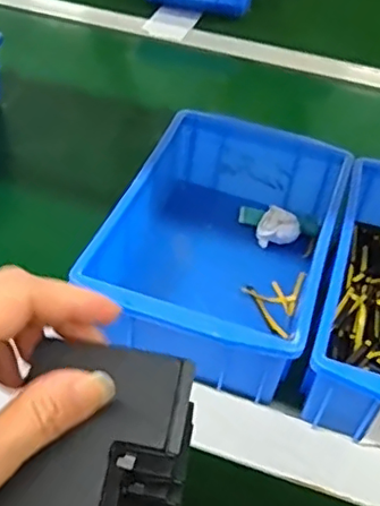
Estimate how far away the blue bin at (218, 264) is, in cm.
42.9
